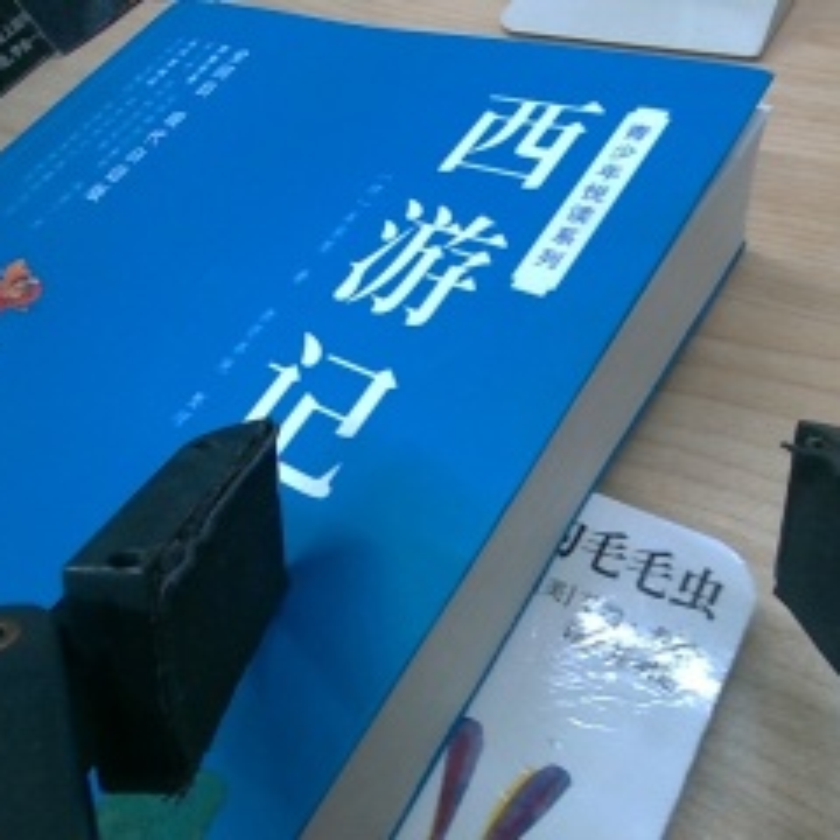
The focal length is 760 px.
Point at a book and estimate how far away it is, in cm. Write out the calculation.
Location: (565, 761)
Endpoints: (498, 656), (692, 760)
Span in pixels = √((692 - 498)² + (760 - 656)²) = 220 px
Actual span ≈ 3.3 cm
Distance = focal length × actual span / span in pixels = 760 × 3.3 / 220 = 11.4 cm
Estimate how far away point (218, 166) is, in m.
0.161
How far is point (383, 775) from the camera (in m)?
0.102
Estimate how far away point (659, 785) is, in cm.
10.9
